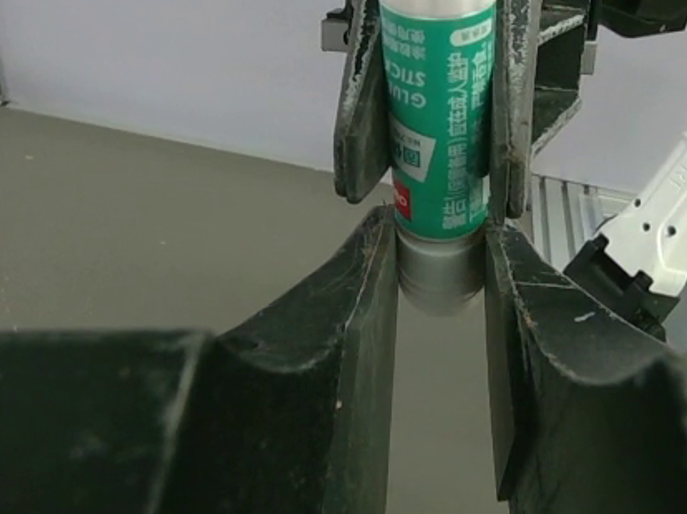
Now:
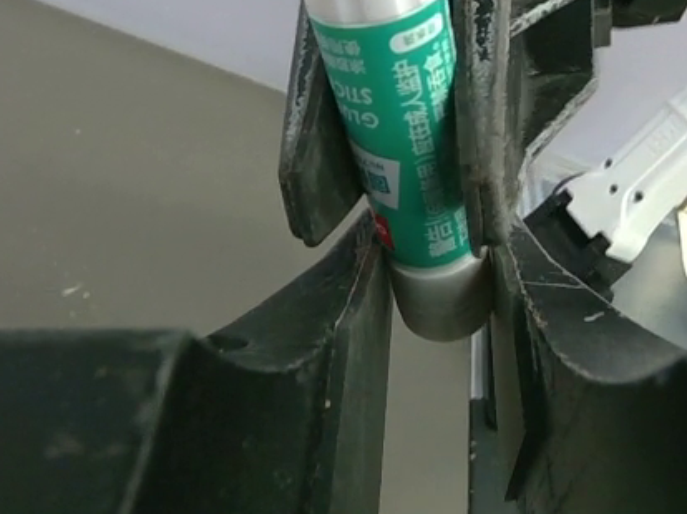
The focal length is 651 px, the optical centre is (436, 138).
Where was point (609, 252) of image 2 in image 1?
[653, 289]
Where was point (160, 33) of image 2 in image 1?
[231, 136]
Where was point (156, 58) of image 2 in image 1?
[227, 161]
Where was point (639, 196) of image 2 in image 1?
[672, 231]
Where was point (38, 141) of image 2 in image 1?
[132, 253]
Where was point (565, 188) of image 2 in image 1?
[600, 232]
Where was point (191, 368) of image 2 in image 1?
on the gripper
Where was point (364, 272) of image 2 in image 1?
on the gripper
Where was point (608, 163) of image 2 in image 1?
[637, 202]
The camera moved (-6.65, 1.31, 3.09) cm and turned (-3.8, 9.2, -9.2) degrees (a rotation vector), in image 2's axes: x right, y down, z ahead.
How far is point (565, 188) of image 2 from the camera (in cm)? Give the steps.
Same point in image 1: (600, 232)
Lens distortion: small
With the camera's turn undone = (600, 232) rotated by (3.8, -9.2, 9.2) degrees = (479, 202)
Parallax in x = 479 − 565 = -86 px
Pixels from centre = 479 − 436 = 43 px
Depth = (focal length × move right − pixels from centre × move ahead) / parallax = (651 × (-6.65) − 43 × 3.09) / (-86) = (-4329.15 − 132.87) / (-86) = -4462.02 / (-86) = 51.9 cm
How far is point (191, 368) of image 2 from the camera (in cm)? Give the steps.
Same point in image 1: it moves with the camera, so can't triangulate
Depth ≈ 3.9 cm
